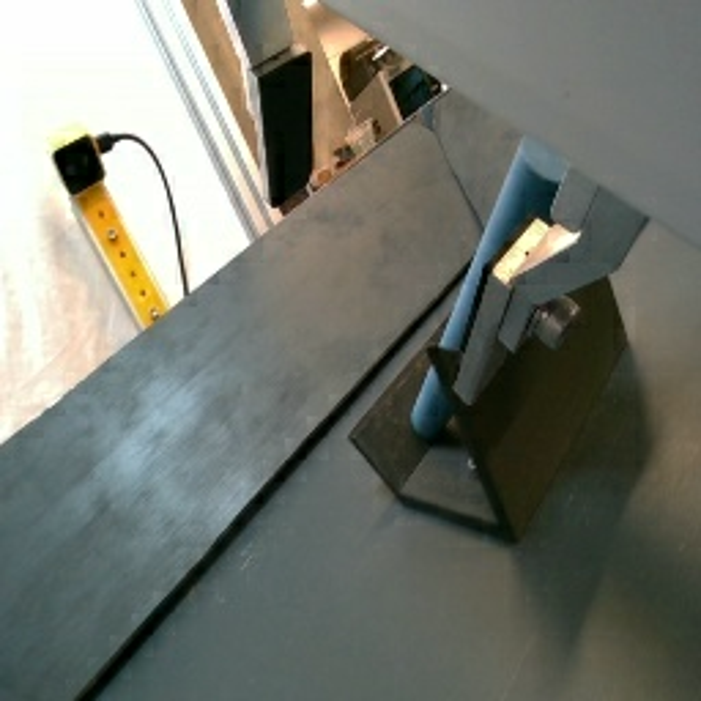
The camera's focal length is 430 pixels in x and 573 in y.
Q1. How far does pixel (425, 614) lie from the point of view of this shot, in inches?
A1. 7.2 inches

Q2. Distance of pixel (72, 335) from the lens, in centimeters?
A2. 49.1 centimeters

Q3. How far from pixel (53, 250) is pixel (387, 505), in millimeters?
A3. 455 millimeters

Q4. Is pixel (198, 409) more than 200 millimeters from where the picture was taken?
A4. Yes

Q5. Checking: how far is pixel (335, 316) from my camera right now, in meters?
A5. 0.451 meters

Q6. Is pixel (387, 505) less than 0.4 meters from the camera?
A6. Yes

